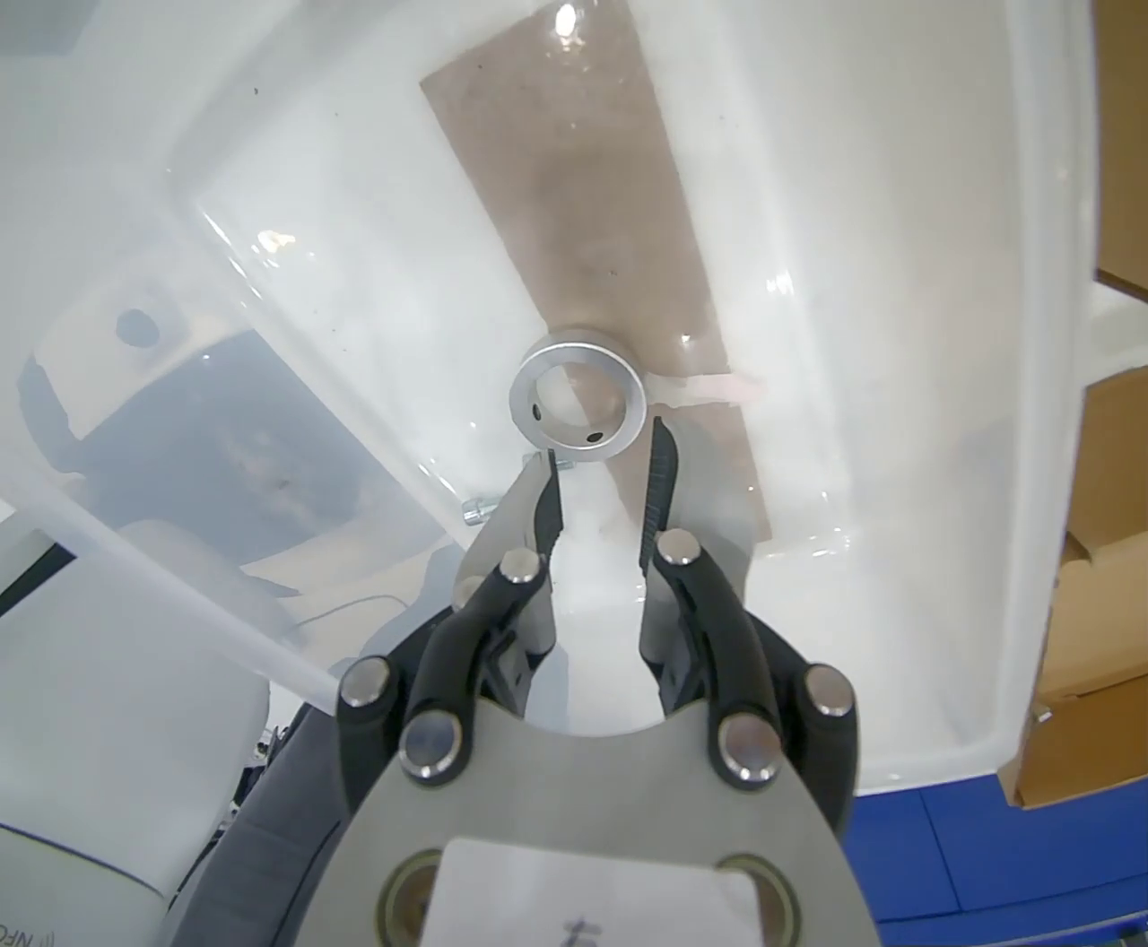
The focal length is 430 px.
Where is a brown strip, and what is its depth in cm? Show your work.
Location: (552, 123)
Edge pixels: (498, 230), (677, 176)
Apparent size = √((677 − 498)² + (230 − 176)²) = 187 px
Real size ≈ 5.7 cm
Distance = focal length × real size ÷ apparent size = 430 × 5.7 ÷ 187 = 13.1 cm
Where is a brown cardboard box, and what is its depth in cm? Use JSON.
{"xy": [1050, 774], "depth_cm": 28.0}
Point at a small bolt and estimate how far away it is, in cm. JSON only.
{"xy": [432, 738], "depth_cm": 5.6}
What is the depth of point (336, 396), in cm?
17.3
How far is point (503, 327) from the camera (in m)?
0.156
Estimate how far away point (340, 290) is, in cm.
14.8
